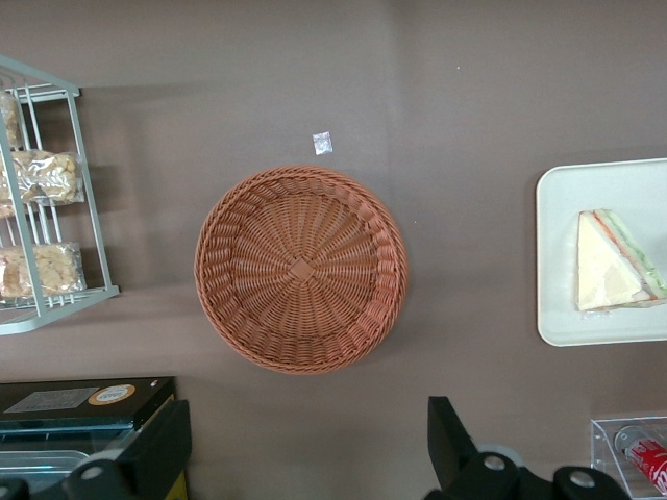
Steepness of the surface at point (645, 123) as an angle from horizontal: 0°
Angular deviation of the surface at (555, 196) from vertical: 89°
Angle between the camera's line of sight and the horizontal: 82°
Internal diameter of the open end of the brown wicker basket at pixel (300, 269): 10.8 in
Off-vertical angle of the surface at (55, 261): 72°
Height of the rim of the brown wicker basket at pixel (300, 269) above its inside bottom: 1.8 in
